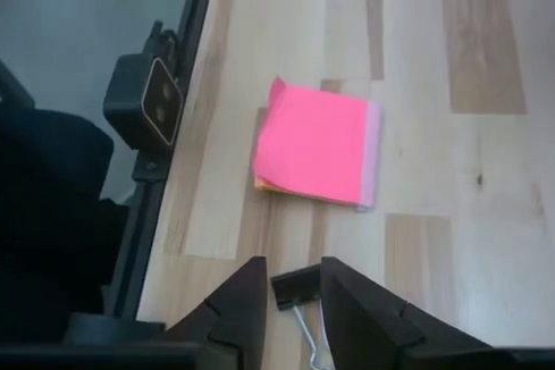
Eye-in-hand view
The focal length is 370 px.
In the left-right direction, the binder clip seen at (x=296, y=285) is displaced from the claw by 10 millimeters right.
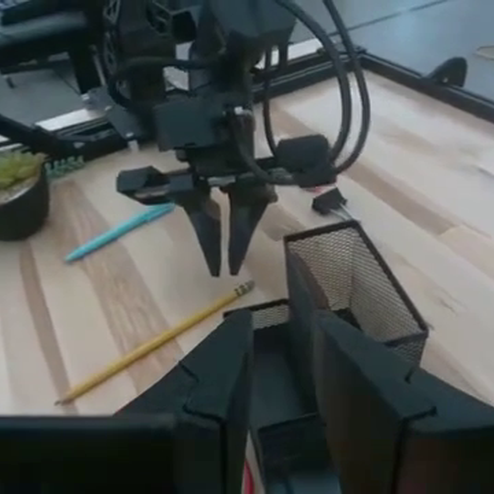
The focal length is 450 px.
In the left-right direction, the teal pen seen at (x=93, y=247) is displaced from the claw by 167 millimeters left.
